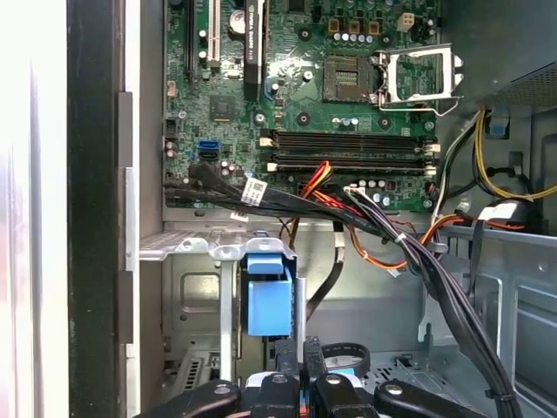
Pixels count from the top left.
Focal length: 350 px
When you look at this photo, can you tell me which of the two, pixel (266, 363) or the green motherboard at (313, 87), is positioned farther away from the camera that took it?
the green motherboard at (313, 87)

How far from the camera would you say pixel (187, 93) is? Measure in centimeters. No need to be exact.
29 cm

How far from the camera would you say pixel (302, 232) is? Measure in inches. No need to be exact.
13 in

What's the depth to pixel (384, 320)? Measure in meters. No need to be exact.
0.34 m

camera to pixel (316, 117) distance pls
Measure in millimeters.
307 mm

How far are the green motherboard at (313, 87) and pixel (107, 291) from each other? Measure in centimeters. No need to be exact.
24 cm

